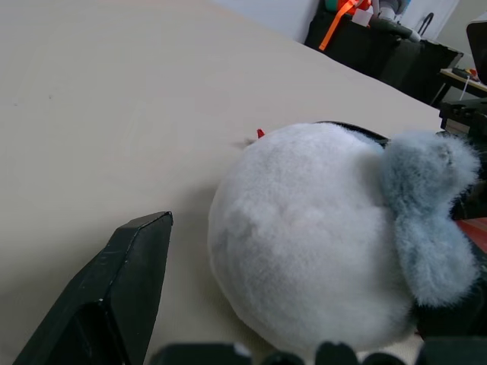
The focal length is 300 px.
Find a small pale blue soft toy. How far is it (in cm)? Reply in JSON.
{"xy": [333, 235], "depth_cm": 7.2}
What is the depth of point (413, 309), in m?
0.07
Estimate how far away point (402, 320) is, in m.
0.07
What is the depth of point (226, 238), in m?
0.08
